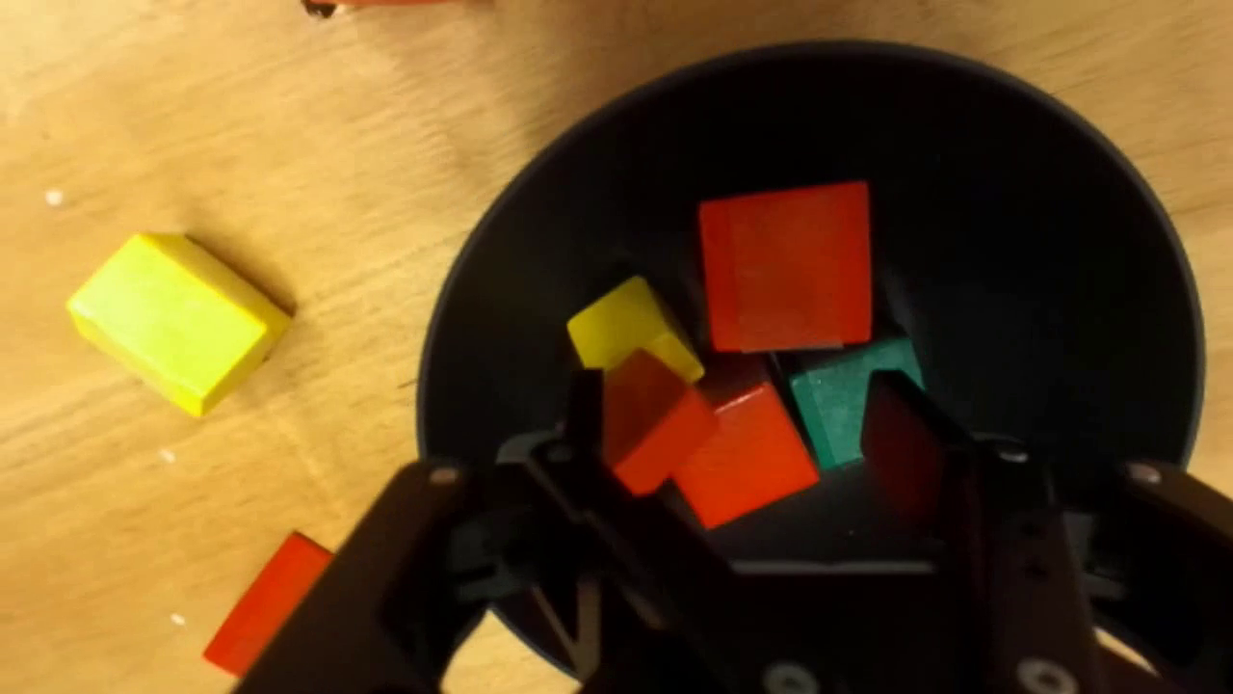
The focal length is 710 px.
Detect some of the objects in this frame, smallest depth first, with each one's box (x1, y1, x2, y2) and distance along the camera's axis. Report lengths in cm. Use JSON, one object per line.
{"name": "red block", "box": [699, 182, 872, 352], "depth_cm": 16.9}
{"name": "red block", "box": [604, 350, 718, 495], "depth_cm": 17.1}
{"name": "black bowl", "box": [419, 42, 1203, 558], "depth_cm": 17.4}
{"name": "yellow block", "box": [67, 234, 290, 416], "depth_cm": 18.7}
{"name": "green block", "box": [790, 337, 922, 469], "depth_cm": 19.3}
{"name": "yellow block", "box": [567, 277, 704, 383], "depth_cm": 19.4}
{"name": "red block", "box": [672, 358, 820, 529], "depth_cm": 19.6}
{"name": "red block", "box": [203, 532, 332, 677], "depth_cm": 24.4}

